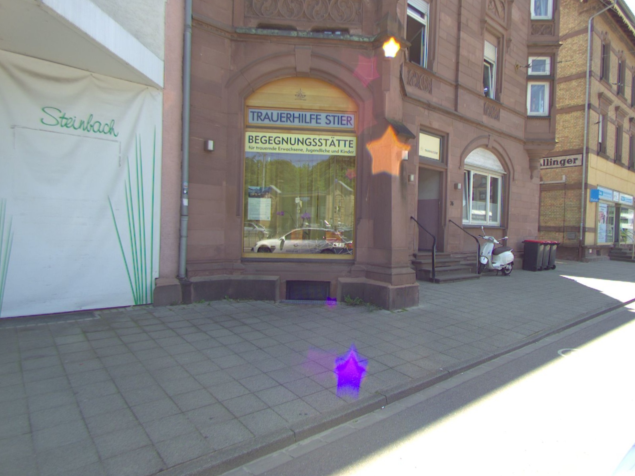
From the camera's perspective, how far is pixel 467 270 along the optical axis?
10.7m

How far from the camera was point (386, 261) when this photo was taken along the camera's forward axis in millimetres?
6908

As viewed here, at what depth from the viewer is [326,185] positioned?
783cm

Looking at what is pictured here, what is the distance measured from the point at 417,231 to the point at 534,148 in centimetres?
718

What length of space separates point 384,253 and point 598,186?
718 inches

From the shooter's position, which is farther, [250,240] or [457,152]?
[457,152]

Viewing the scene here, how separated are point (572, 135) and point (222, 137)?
19339 mm

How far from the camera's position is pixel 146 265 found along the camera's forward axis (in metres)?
6.32

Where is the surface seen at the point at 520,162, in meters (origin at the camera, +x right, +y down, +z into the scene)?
(7.31, -2.61, 13.89)

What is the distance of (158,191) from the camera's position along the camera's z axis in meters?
6.37

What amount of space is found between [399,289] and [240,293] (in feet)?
8.93

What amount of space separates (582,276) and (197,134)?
481 inches

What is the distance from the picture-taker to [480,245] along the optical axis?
1077 centimetres

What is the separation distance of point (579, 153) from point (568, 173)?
3.41 feet

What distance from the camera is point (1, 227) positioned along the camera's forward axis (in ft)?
17.1

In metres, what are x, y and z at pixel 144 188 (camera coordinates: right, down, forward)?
(-2.67, -0.73, 6.27)

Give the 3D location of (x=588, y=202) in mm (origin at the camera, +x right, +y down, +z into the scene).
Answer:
(13288, -1661, 18810)

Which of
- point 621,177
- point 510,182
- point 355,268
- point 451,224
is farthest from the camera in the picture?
point 621,177

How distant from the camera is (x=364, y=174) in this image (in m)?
7.20

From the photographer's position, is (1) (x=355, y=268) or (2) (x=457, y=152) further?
(2) (x=457, y=152)

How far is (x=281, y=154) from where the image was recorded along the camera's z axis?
7.84 meters

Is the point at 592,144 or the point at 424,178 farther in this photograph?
the point at 592,144

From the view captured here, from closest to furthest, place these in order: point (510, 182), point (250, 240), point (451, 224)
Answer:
1. point (250, 240)
2. point (451, 224)
3. point (510, 182)
